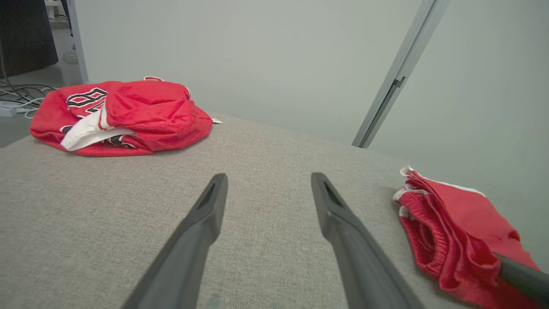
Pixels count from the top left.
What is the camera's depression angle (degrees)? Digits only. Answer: 33
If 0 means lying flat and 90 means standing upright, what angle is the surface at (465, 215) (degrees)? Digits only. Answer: 6
